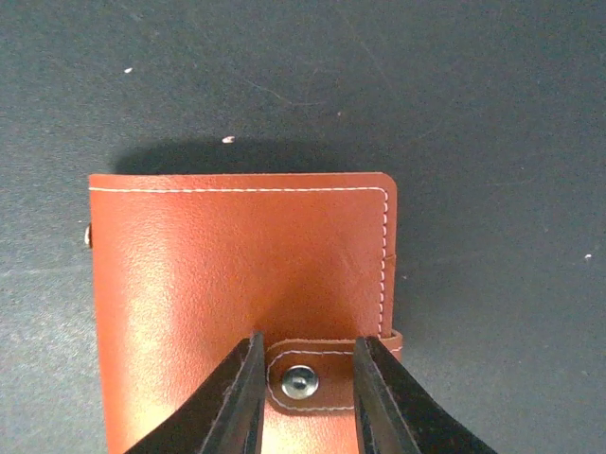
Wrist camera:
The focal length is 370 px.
**How much distance separates the camera from the point at [340, 263]? (in cm)**
9.7 cm

**What depth does the camera see the card holder at pixel [238, 274] at? (in cm)**
9.5 cm

**Work out how far the snap strap is from the camera's viewpoint. (in cm)**
9.4 cm

